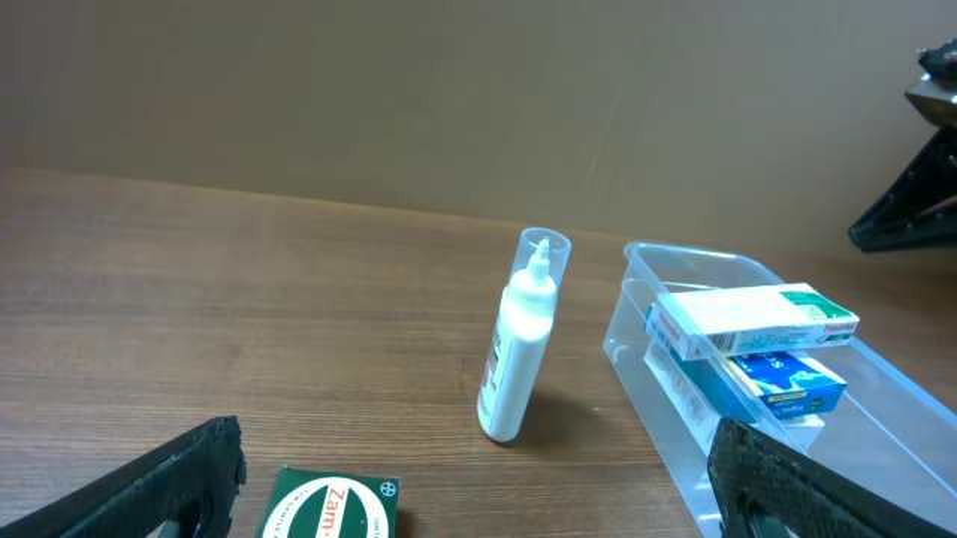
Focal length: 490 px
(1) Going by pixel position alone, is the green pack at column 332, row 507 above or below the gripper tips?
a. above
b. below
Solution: b
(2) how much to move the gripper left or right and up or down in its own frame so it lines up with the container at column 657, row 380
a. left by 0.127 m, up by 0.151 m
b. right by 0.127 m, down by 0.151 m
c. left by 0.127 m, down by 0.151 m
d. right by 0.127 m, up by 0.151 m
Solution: b
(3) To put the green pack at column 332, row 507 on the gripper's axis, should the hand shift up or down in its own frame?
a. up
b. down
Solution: b
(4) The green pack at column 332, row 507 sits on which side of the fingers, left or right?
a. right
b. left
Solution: b
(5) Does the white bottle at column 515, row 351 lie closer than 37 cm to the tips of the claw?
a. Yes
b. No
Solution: a
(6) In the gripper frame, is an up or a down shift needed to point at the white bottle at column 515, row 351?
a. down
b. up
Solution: a
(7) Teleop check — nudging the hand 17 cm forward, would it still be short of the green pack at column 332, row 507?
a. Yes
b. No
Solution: b
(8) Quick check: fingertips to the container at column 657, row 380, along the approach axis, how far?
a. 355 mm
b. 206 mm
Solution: b
